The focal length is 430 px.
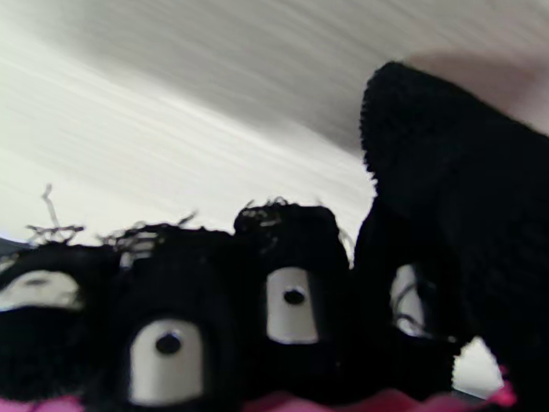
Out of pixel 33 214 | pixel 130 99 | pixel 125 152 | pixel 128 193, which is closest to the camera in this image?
pixel 130 99

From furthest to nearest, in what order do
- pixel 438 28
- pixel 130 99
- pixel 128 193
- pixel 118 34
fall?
pixel 128 193
pixel 130 99
pixel 118 34
pixel 438 28

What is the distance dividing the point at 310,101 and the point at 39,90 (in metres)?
0.087

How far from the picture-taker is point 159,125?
13.4cm

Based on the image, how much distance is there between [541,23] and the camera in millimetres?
73

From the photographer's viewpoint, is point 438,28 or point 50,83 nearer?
point 438,28

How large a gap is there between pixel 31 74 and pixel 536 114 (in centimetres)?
13.5

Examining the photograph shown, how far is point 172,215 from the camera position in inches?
8.10

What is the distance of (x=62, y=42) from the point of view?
10.8 centimetres

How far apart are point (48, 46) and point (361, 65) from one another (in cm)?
8.2

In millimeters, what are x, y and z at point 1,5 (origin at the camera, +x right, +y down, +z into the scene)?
(-67, -49, 101)

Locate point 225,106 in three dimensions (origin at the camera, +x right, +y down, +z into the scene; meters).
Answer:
(-0.014, -0.027, 0.116)

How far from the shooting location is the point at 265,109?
0.114 m

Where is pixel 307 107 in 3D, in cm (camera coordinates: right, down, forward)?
(0.8, -2.5, 10.9)

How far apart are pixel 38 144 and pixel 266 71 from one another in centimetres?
11.4

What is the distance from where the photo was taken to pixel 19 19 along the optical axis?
0.103 m

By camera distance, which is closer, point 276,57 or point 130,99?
point 276,57

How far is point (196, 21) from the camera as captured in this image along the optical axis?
0.299ft

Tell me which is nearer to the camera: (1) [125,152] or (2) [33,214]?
(1) [125,152]

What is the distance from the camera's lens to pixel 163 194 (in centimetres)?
18.3

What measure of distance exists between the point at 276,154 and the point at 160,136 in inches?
1.55

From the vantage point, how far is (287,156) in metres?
0.133

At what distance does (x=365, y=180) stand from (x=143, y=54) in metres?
0.075
